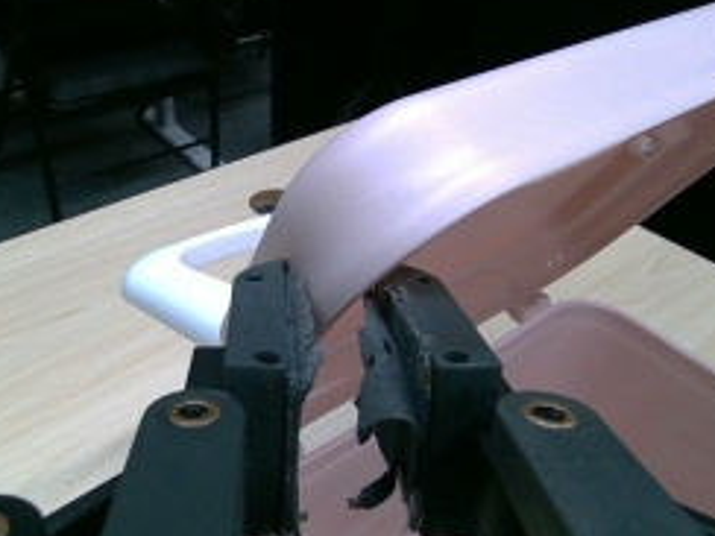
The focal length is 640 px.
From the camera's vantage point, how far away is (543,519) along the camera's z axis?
0.061m

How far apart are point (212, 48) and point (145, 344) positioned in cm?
108.9

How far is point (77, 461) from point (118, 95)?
104.7 cm

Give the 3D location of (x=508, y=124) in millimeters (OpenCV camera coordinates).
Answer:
(21, -20, 94)

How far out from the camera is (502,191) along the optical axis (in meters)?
0.089

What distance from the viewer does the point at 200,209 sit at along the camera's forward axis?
1.832ft

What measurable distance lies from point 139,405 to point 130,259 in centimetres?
15.1

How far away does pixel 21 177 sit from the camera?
64.75 inches

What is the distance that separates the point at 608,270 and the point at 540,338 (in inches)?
10.59

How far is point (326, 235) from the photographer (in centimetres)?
9.7

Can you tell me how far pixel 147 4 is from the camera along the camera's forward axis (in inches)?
50.23

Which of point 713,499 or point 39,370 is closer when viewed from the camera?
point 713,499

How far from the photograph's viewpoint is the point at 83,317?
437 millimetres

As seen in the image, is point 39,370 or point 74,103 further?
point 74,103

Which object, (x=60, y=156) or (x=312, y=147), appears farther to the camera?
(x=60, y=156)

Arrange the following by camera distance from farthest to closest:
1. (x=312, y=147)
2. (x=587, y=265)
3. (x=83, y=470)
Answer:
1. (x=312, y=147)
2. (x=587, y=265)
3. (x=83, y=470)

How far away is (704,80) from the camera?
124 mm

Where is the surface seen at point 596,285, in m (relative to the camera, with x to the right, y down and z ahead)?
(0.186, 0.014, 0.529)

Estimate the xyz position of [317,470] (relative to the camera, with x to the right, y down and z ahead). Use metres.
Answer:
(-0.015, 0.075, 0.233)

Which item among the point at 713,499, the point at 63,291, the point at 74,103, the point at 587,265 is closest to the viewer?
the point at 713,499

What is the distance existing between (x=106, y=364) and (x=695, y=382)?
0.333 meters

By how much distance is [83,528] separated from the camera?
62 mm

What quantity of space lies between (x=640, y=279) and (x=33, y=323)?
0.471 m
